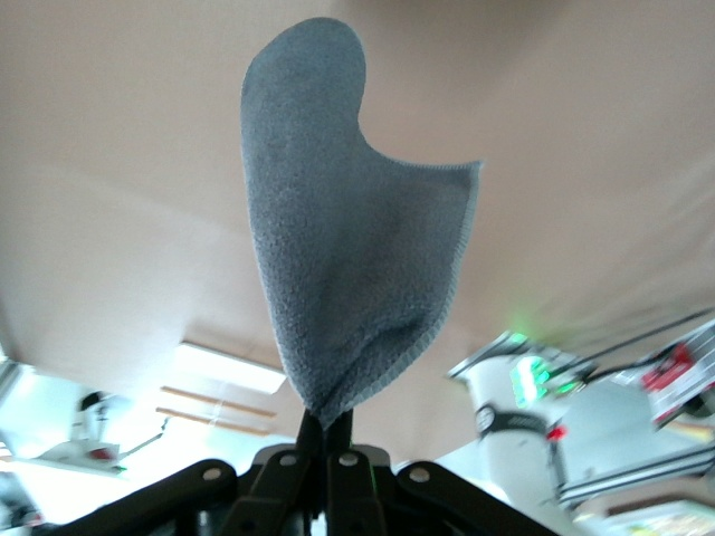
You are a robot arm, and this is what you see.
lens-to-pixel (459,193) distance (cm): 16.1
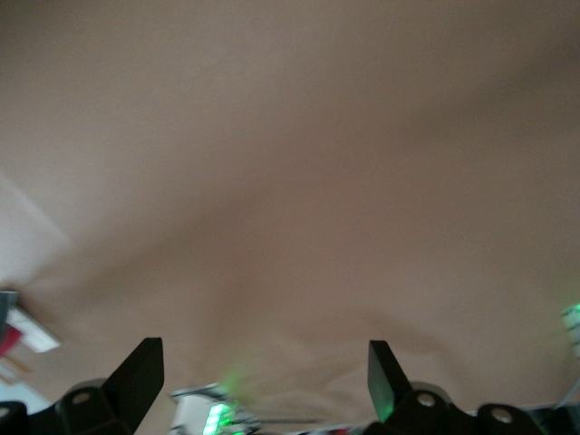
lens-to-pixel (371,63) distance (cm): 46.4
